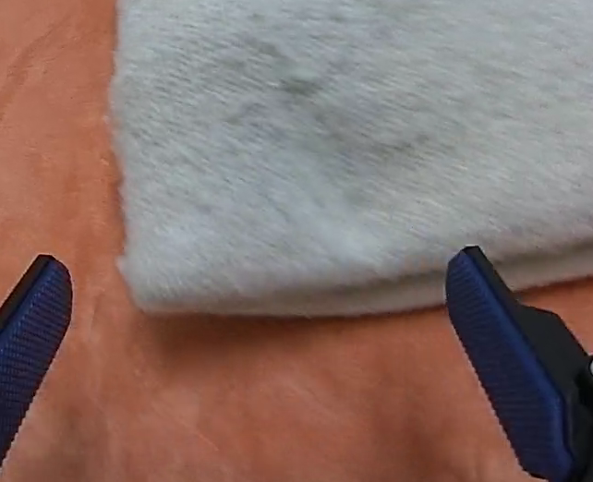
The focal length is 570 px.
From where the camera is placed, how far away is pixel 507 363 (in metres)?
0.094

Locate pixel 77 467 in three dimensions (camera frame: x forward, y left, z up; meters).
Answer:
(0.176, 0.072, -0.082)

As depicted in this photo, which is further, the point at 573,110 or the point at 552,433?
the point at 573,110

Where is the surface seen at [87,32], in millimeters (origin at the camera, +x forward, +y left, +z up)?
(229, 93, 90)

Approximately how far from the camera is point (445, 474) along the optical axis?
0.597ft

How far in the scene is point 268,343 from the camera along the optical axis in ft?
0.630

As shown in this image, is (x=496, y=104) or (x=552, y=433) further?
(x=496, y=104)

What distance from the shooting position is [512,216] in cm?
15.3

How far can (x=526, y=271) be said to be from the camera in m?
0.168

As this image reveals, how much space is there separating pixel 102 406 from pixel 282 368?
0.205 feet

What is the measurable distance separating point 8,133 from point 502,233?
19.3 centimetres

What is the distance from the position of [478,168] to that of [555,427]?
9.2cm

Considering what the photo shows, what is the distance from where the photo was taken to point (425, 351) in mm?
194

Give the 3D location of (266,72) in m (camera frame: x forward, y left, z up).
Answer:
(0.157, 0.008, 0.048)

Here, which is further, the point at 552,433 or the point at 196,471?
the point at 196,471

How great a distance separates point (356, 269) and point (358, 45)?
64 mm

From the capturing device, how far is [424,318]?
0.196 m

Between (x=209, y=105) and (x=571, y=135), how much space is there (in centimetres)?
10.7

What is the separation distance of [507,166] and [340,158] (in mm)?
48

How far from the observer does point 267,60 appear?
0.157 meters

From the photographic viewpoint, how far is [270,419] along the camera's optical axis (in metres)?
0.187
